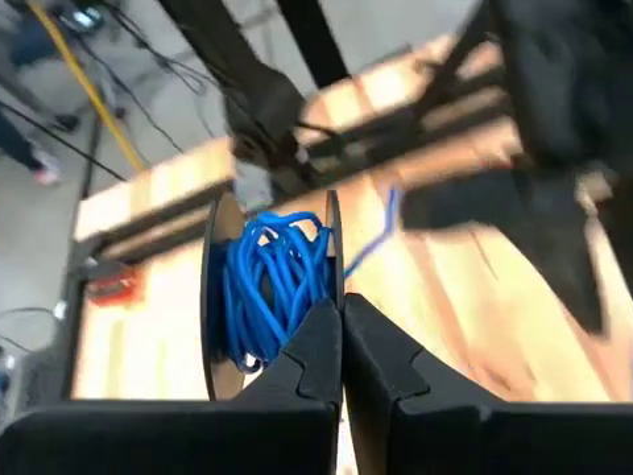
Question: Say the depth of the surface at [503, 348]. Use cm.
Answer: 39.2 cm

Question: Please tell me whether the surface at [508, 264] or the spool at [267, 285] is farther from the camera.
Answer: the surface at [508, 264]

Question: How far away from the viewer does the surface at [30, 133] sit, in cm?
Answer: 250.9 cm

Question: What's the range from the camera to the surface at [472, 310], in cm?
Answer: 41.8 cm

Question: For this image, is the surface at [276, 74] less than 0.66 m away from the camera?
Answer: yes

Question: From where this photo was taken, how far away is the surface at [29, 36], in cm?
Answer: 213.1 cm

